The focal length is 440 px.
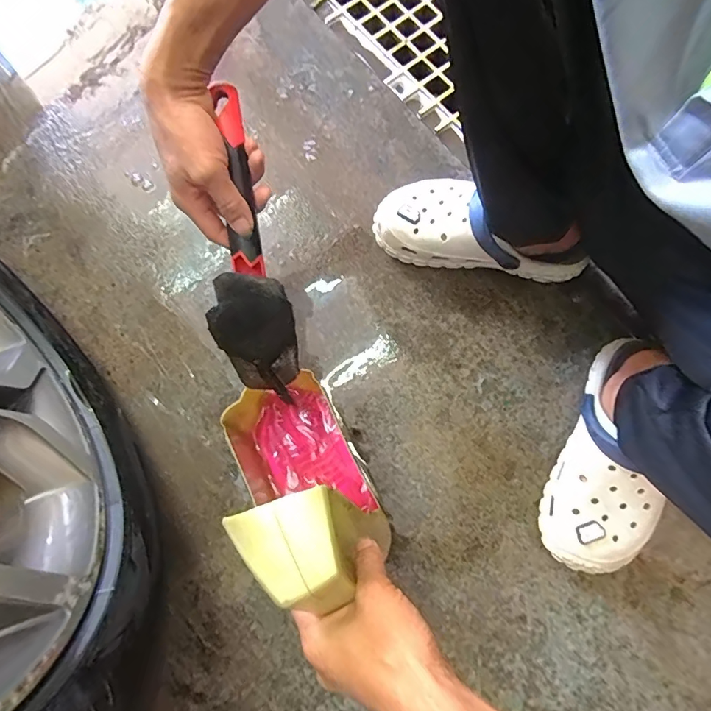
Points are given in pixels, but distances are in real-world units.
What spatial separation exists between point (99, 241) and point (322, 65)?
0.421 metres

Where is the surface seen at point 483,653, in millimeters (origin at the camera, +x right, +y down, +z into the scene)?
(144, 336, 494)

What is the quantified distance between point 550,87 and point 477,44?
0.183 ft

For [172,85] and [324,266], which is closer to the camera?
[172,85]

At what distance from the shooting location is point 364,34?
682 mm

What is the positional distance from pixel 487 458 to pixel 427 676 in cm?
30.8

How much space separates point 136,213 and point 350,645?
0.596 metres

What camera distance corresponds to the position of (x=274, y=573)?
0.265m

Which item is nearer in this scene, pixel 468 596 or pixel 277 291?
pixel 277 291

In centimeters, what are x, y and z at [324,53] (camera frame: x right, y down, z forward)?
(-4.7, -46.4, 67.0)

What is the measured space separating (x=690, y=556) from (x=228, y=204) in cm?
63.6

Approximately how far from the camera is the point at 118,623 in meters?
0.323

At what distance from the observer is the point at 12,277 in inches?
20.10

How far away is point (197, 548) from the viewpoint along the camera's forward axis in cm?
52.9

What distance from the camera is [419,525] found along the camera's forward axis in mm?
526

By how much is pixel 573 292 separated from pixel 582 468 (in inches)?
9.32

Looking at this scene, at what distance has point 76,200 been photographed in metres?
0.629

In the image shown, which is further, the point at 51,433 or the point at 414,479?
the point at 414,479

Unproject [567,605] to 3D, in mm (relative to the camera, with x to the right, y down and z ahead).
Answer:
(244, 287, 501)

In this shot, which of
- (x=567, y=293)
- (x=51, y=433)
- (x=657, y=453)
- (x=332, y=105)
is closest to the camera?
(x=657, y=453)

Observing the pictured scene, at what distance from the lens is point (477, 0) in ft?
0.853

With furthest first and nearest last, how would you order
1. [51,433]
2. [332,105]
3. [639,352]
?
[332,105], [639,352], [51,433]

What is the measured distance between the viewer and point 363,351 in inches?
22.49
